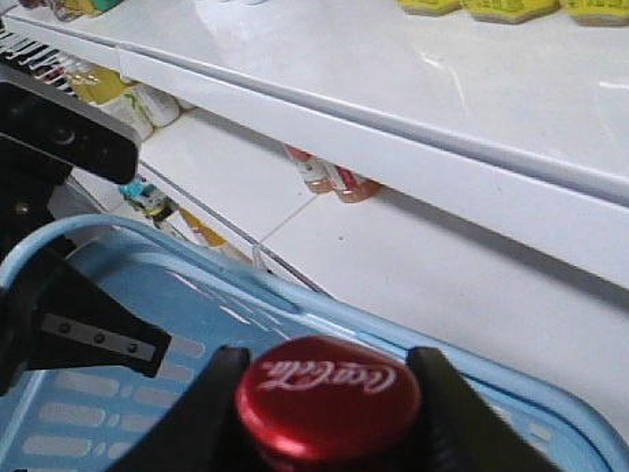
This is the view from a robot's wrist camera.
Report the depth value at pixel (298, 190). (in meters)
0.918 meters or so.
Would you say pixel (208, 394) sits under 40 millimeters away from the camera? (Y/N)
N
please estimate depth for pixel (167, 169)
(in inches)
Estimated at 44.5 inches.
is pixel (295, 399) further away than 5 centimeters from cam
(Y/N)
Y
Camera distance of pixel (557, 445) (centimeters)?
The depth is 23.3 centimeters.
